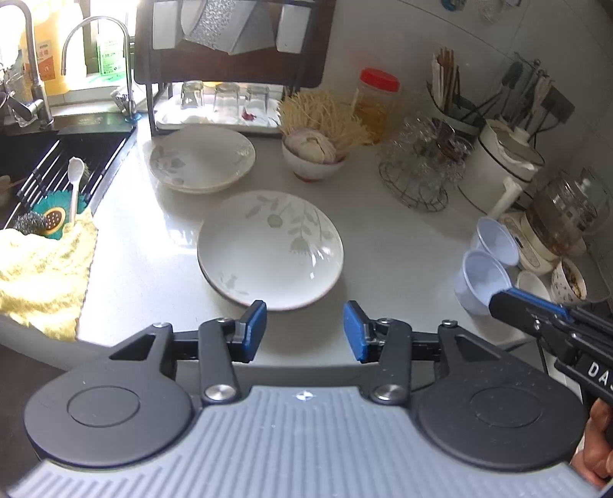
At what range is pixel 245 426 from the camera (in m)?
0.048

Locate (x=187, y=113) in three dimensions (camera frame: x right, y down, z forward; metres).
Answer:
(-0.256, -0.274, 0.541)

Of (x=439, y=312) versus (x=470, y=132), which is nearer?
(x=439, y=312)

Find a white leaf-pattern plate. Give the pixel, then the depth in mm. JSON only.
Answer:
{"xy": [270, 249], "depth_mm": 386}

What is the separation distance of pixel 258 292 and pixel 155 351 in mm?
270

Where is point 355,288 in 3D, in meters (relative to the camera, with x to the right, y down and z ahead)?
(0.068, 0.067, 0.390)

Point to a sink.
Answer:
(58,161)

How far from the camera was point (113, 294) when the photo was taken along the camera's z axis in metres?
0.303

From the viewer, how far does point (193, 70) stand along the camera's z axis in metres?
0.470

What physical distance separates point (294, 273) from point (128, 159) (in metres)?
0.386

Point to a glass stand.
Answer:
[422,169]

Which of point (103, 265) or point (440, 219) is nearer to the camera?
point (103, 265)

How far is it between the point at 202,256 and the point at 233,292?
56 millimetres

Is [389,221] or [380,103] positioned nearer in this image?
[389,221]

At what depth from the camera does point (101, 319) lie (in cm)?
27.8

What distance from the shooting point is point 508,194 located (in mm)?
487

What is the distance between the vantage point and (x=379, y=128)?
625mm

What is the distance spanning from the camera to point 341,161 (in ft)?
1.524

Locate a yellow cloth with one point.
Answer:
(42, 264)

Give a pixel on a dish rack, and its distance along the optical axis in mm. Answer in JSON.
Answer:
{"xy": [230, 77], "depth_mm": 495}

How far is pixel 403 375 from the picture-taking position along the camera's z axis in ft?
0.217

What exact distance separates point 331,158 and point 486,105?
550 mm

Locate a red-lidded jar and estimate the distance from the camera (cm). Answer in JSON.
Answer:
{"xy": [376, 100], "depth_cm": 56.7}
